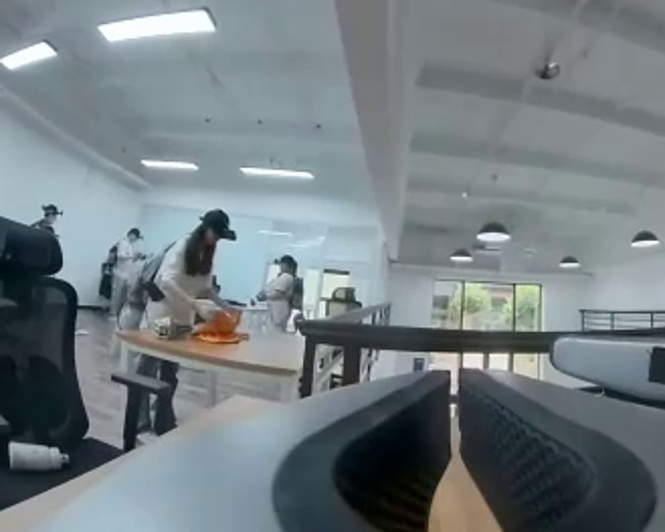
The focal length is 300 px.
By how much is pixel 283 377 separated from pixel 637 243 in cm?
580.4

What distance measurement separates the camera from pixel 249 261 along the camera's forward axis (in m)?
5.817

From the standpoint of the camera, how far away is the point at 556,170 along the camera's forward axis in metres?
3.987

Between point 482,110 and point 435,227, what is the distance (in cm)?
326.2

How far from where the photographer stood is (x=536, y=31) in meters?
1.941

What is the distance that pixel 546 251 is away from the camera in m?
5.390

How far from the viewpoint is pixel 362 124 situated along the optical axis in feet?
6.086

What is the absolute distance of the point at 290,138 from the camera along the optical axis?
16.997ft

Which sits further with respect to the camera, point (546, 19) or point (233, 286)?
point (233, 286)

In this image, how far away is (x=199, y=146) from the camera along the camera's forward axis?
6.045m

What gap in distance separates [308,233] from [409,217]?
2223 mm

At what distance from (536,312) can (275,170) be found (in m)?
5.580

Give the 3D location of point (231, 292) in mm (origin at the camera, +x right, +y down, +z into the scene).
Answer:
(-1784, 475, 5756)

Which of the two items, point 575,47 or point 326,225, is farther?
point 326,225

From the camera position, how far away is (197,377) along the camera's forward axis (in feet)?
10.878

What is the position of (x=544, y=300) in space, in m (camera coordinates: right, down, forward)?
(4.245, 0.879, 5.298)

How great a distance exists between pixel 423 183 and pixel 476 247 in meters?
1.815

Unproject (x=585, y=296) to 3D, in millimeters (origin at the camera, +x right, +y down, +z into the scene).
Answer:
(5155, 870, 4988)

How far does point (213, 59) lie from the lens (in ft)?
11.904

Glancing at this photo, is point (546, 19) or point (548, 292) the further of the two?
point (548, 292)

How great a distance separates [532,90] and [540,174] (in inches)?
84.81
